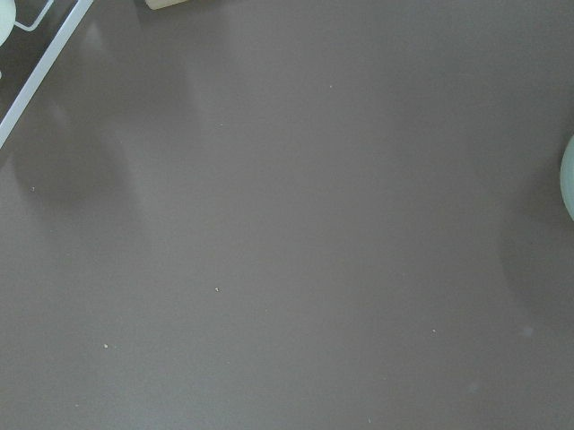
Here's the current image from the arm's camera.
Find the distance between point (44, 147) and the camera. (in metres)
0.365 metres.

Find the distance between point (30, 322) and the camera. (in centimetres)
36.5 centimetres.

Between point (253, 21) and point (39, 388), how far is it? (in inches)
14.6 inches.

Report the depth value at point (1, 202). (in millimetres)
367 millimetres.

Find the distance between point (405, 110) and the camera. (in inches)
14.0 inches.

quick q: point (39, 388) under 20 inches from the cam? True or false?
True.

